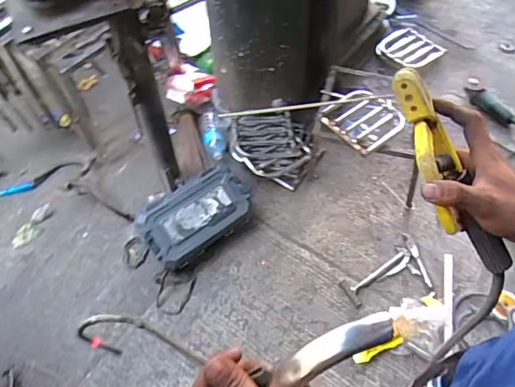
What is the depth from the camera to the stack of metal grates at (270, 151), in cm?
188.2
